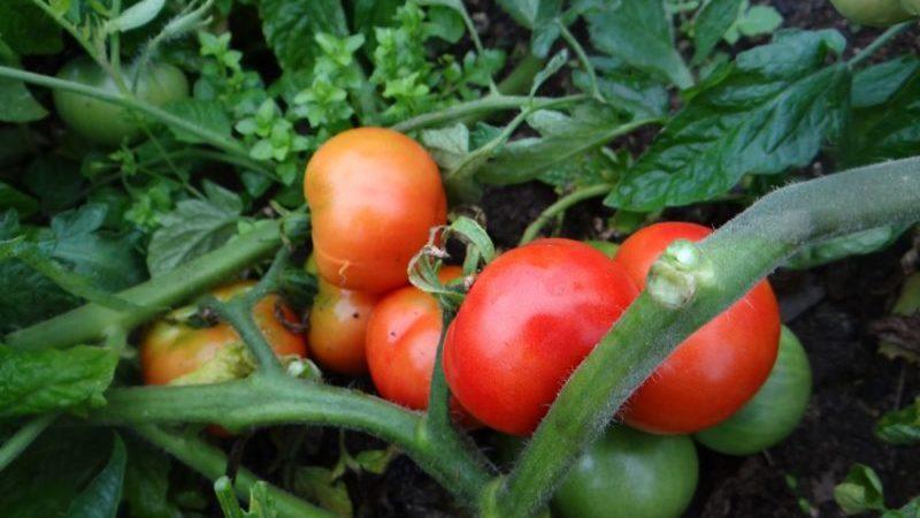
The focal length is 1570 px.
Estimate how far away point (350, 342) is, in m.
0.64
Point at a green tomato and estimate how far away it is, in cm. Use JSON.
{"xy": [109, 113], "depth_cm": 68.4}
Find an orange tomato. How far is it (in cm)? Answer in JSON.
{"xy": [372, 206], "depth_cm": 59.6}
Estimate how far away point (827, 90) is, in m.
0.61
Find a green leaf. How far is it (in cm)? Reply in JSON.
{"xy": [743, 123], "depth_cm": 60.8}
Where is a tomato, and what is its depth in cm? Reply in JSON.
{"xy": [706, 351], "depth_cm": 53.8}
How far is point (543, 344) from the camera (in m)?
0.52
